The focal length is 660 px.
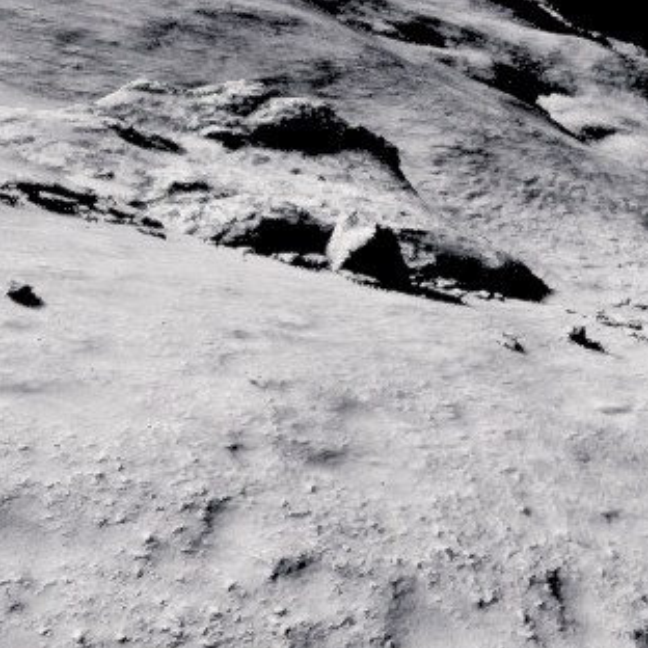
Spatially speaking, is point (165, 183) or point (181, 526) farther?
point (165, 183)

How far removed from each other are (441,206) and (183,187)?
2883 centimetres

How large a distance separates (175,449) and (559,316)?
1969 cm

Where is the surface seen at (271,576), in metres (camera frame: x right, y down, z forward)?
(-0.55, 2.53, 6.70)

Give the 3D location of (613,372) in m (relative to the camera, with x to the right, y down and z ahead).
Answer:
(6.90, 1.15, 16.54)

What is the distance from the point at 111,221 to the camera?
795 inches

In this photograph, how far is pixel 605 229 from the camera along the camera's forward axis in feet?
189

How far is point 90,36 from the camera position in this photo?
2292 inches

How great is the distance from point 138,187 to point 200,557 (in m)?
22.0

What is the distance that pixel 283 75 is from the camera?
2734 inches

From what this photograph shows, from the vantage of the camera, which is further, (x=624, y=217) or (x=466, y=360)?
(x=624, y=217)

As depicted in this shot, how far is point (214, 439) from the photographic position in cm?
862

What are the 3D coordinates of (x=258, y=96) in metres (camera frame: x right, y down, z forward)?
(-4.52, -15.38, 44.35)

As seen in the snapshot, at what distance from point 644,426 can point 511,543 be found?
6412mm

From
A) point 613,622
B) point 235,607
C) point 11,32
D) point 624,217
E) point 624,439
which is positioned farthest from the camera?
point 624,217

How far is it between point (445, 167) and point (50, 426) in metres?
57.4

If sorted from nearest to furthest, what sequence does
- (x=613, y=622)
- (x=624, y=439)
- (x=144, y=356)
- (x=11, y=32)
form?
1. (x=613, y=622)
2. (x=144, y=356)
3. (x=624, y=439)
4. (x=11, y=32)

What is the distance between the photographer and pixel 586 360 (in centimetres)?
1712

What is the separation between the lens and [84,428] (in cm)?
788

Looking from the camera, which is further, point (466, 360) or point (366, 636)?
point (466, 360)

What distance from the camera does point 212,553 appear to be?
670cm

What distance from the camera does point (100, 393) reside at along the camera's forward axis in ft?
28.8

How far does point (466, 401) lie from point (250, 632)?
721 centimetres
